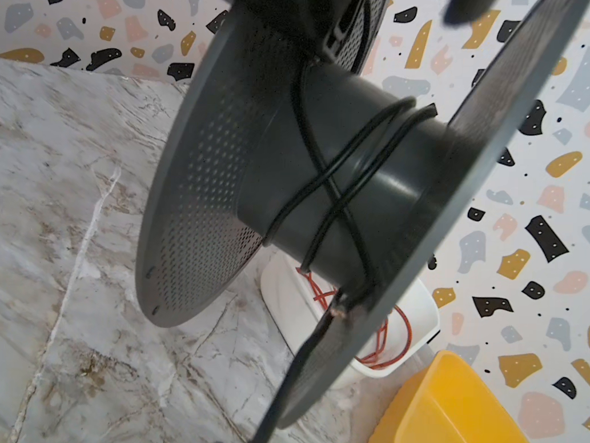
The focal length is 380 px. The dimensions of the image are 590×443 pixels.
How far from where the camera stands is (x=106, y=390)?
25.1 centimetres

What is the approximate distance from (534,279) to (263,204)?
509 mm

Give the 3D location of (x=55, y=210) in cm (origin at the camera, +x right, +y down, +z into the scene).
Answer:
(-20.9, -0.9, 30.9)

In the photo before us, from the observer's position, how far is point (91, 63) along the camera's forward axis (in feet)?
1.75

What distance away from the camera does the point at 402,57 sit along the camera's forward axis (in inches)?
22.95

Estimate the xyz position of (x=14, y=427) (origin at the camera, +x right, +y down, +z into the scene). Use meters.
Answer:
(-0.168, 0.115, 0.202)

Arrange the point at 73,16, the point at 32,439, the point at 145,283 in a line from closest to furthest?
the point at 145,283 → the point at 32,439 → the point at 73,16

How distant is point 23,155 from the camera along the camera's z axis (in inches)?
12.56

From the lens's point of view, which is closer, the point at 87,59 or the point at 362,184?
the point at 362,184

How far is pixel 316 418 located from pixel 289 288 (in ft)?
0.39

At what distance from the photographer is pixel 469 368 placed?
1.590 feet

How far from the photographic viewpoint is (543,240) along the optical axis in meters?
0.54

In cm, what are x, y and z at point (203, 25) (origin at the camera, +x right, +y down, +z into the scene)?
(-15.4, -29.9, 63.0)

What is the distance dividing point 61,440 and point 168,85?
1.545ft

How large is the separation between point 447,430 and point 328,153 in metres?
0.46

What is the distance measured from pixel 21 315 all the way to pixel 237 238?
187 millimetres

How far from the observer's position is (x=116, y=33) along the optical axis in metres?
0.53

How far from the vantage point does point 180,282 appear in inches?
5.46

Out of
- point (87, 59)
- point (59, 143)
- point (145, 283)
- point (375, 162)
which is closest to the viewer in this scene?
point (145, 283)

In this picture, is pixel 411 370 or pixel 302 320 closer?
pixel 302 320

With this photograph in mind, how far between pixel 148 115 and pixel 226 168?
0.41 metres

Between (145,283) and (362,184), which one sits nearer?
(145,283)

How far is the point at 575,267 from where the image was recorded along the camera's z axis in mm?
525
